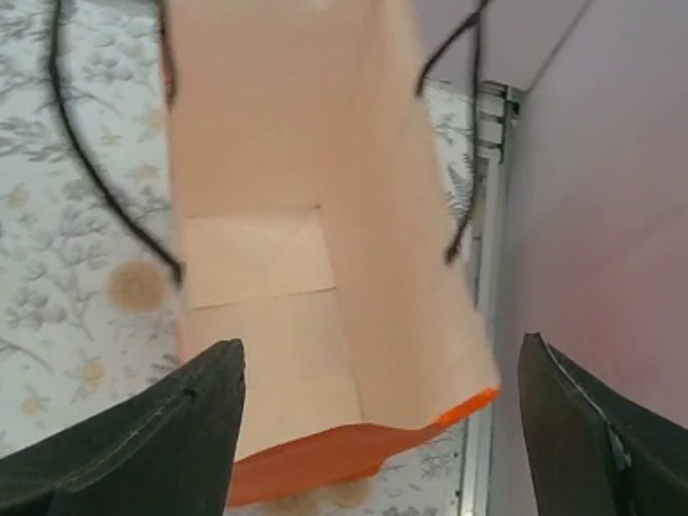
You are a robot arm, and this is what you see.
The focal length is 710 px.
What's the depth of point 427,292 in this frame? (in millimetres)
273 mm
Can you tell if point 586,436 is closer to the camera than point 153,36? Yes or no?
yes
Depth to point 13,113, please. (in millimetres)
541 mm
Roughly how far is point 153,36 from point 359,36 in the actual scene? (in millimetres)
299 mm
